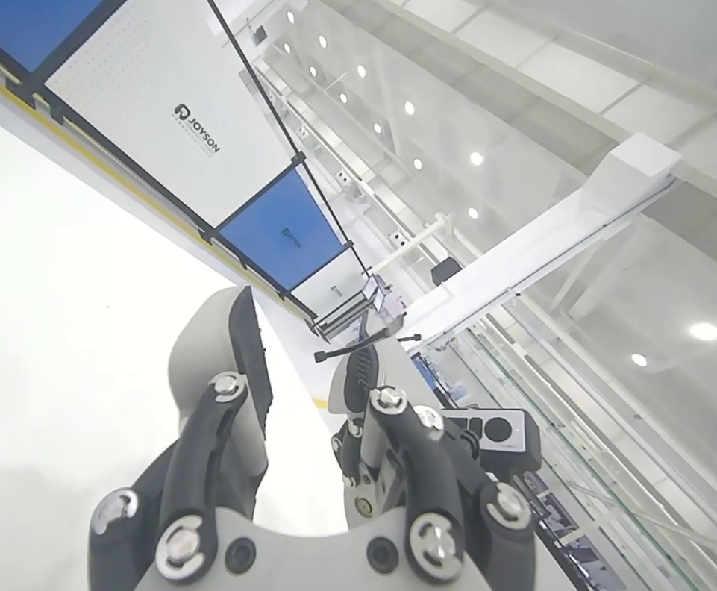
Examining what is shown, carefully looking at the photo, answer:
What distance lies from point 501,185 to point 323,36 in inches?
148.85

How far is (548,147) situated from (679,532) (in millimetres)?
5088

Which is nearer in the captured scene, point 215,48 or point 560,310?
point 215,48

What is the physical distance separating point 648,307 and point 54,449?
5.03 m

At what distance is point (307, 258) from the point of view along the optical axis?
3708mm

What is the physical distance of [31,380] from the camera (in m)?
0.18

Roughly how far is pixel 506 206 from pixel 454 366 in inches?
108.91

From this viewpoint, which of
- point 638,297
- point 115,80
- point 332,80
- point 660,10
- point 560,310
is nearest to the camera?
point 115,80

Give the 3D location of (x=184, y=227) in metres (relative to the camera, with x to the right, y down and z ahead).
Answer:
(-1.376, -0.538, 2.554)

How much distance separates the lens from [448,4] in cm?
390.3

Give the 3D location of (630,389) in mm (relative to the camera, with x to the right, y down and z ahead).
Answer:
(3585, 1249, 4958)

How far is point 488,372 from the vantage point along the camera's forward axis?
6.12m

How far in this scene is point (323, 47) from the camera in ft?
18.95

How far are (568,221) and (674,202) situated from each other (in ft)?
2.56

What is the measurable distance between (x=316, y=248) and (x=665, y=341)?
3.87 metres

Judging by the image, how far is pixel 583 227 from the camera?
308.2 cm

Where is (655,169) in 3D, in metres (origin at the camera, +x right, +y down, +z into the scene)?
(1.963, -0.837, 2.569)

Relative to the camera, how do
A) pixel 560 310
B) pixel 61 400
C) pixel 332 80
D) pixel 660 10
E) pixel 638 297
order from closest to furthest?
1. pixel 61 400
2. pixel 660 10
3. pixel 638 297
4. pixel 560 310
5. pixel 332 80

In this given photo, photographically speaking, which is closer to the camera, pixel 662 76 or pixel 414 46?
pixel 662 76

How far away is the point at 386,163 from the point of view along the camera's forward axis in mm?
6143

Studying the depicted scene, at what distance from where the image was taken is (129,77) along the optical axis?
1.65 metres

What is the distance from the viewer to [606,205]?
9.705 ft

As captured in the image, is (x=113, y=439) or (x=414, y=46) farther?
(x=414, y=46)
